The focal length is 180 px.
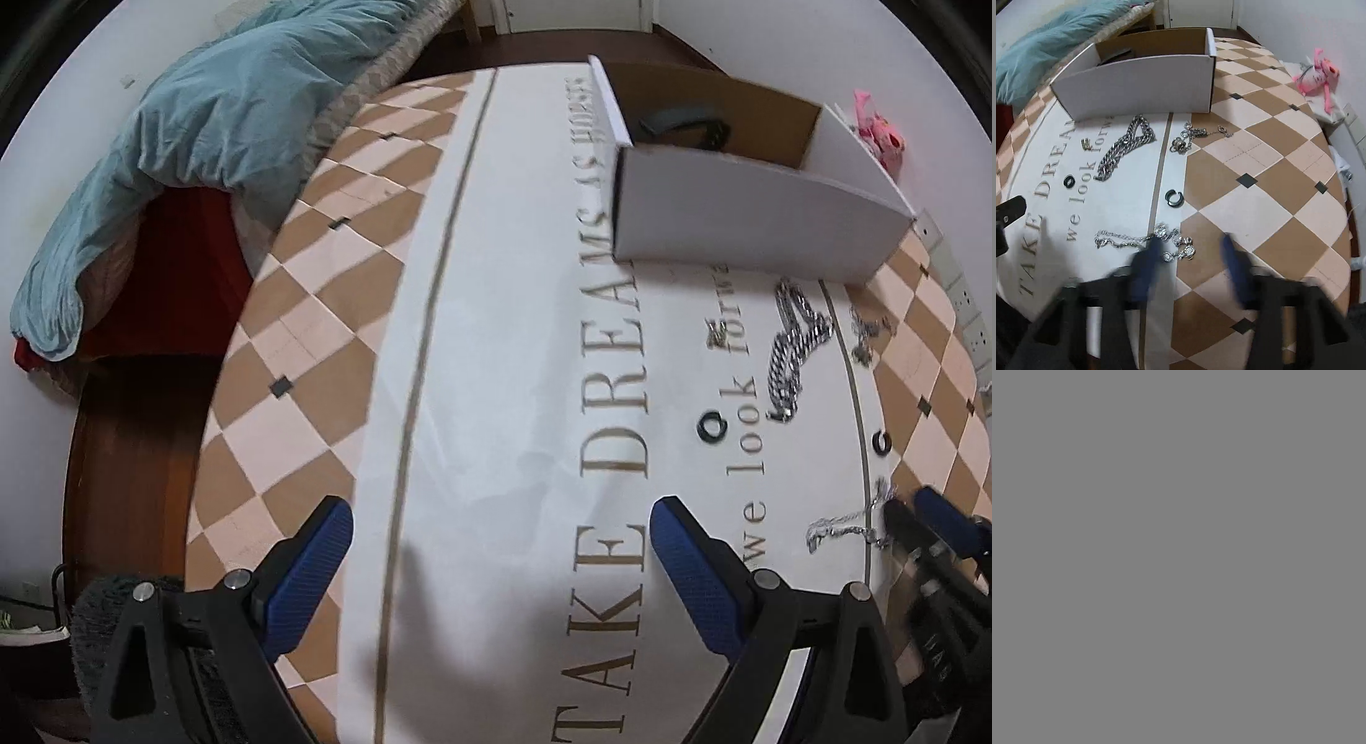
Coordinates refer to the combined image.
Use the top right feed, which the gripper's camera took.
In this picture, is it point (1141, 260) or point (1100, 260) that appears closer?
point (1141, 260)

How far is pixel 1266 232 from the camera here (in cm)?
12.5

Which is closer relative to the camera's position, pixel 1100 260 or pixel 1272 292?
pixel 1272 292

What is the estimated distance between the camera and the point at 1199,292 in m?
0.110

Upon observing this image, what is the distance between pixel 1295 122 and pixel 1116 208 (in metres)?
0.222

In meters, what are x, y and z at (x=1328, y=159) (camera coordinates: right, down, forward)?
(0.172, -0.033, 0.150)

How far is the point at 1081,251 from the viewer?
0.415 ft

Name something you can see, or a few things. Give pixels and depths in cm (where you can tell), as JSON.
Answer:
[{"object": "clasp", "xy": [1222, 129], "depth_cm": 17.2}, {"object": "thin silver charm bracelet", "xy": [1146, 240]}, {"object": "heavy silver curb chain", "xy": [1126, 148]}, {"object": "black open ring", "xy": [1174, 198]}, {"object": "small black ring", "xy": [1068, 180]}, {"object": "white cardboard box", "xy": [1141, 85], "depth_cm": 15.3}]

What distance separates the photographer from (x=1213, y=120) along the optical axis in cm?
17.8

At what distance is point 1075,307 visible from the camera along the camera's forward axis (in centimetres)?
4.8

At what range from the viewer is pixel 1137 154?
16.4 centimetres

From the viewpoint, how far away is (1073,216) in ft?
0.462

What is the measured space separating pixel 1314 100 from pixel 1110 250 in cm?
92.0

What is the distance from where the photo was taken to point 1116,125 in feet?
0.607

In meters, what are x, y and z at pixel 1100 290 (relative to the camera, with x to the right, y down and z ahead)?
(-0.035, 0.045, 0.060)

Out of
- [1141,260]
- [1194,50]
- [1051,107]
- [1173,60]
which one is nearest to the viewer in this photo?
[1141,260]

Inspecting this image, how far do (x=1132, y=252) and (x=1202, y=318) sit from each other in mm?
74

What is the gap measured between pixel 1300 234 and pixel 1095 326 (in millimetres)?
193
